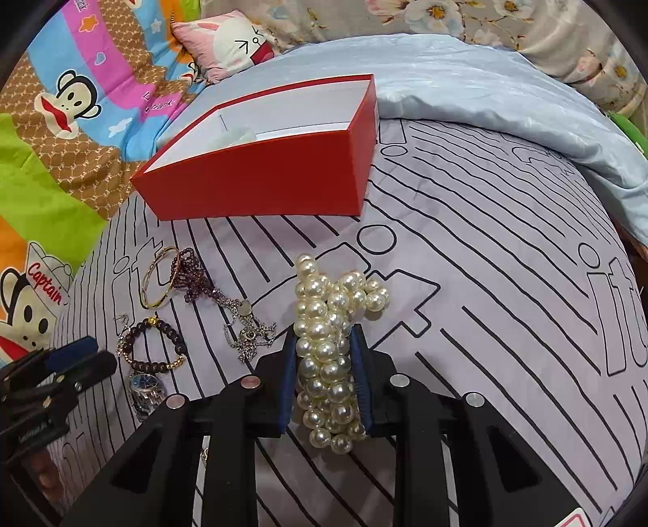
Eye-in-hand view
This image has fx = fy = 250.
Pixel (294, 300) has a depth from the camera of 146 mm.
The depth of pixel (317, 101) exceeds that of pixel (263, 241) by 80 mm.
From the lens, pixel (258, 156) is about 146 mm away.
